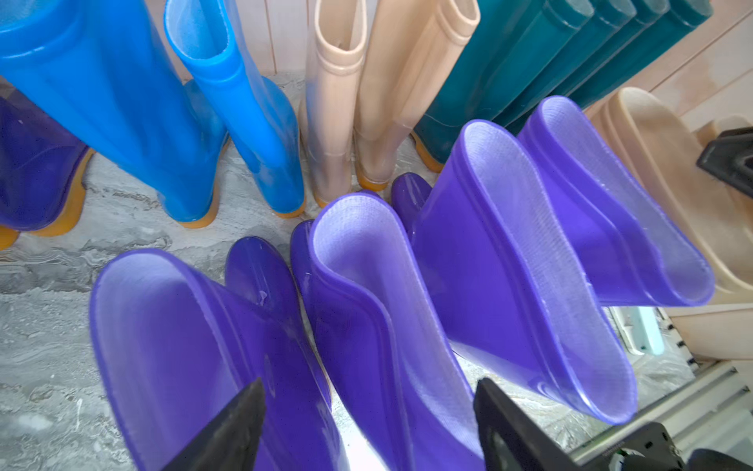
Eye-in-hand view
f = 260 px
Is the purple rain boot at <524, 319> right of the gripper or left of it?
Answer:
Right for the purple rain boot at <524, 319>.
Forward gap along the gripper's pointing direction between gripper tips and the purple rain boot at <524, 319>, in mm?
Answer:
Still 49mm.
